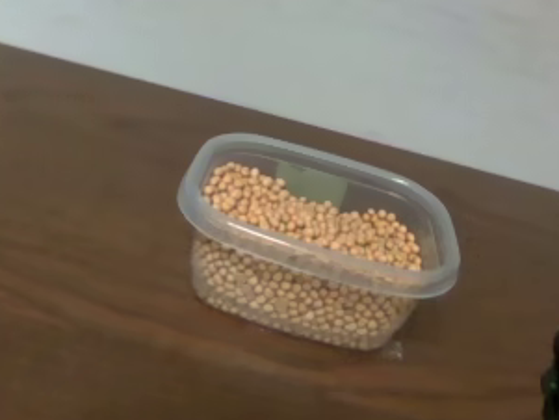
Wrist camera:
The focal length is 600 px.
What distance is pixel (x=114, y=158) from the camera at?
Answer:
0.461 meters
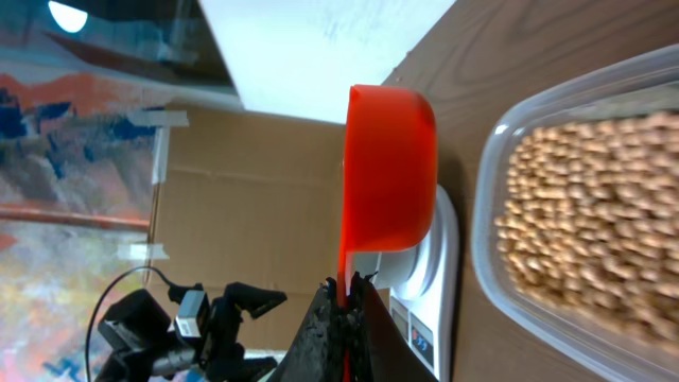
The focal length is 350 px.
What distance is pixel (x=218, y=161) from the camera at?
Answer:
1.179 meters
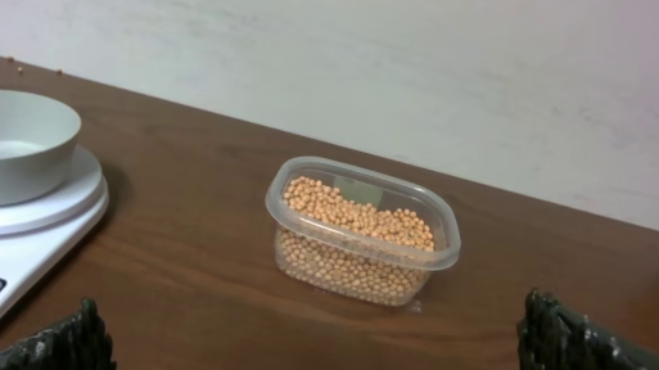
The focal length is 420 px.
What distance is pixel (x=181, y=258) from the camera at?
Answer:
0.336 meters
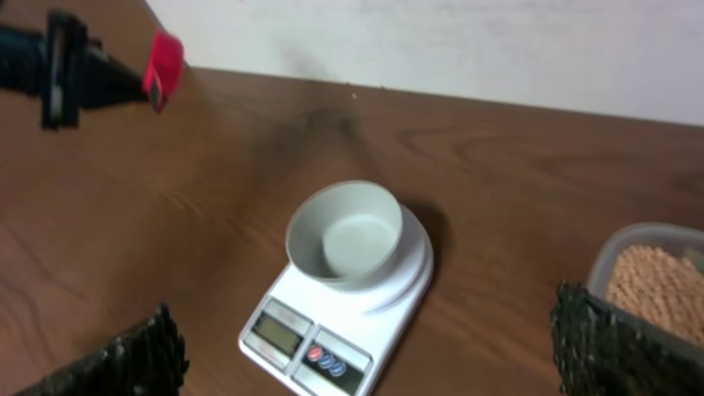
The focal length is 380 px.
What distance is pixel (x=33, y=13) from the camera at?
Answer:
0.744 meters
